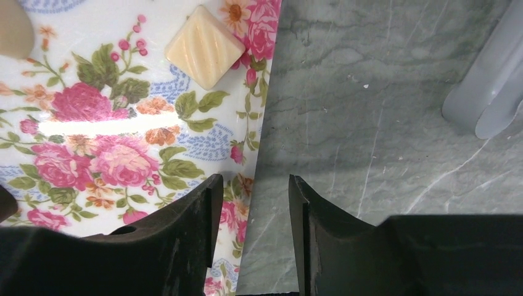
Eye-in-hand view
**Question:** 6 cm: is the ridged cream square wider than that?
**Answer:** no

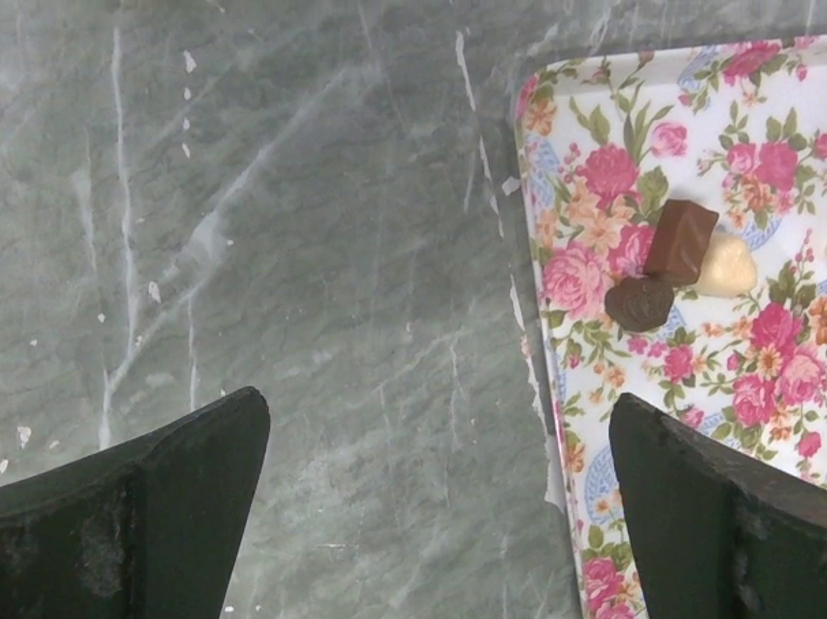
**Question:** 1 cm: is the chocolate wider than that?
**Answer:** yes

